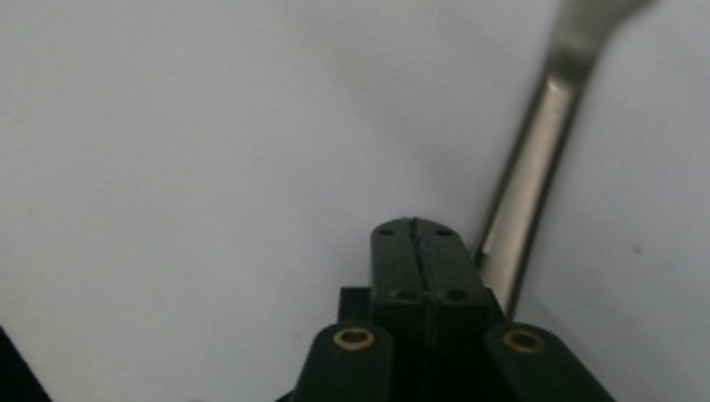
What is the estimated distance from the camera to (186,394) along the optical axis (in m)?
0.106

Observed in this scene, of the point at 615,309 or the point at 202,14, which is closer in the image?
the point at 615,309

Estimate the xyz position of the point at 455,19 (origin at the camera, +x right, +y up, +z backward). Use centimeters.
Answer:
(2.4, 4.3, -11.9)

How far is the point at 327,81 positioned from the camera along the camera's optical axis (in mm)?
118

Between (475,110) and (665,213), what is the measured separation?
4.7cm

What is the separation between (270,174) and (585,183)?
0.231 feet

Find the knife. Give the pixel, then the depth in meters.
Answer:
(549, 94), 0.113 meters

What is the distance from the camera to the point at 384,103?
0.116m

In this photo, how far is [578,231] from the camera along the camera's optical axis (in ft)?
0.350

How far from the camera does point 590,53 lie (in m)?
0.114

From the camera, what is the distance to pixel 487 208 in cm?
10.9

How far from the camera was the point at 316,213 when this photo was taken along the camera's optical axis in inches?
4.41

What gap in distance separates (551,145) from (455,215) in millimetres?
27

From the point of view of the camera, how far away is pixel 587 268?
0.105 m

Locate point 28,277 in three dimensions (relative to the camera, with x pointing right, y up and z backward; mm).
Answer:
(-75, -18, -114)

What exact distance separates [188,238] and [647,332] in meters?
0.102
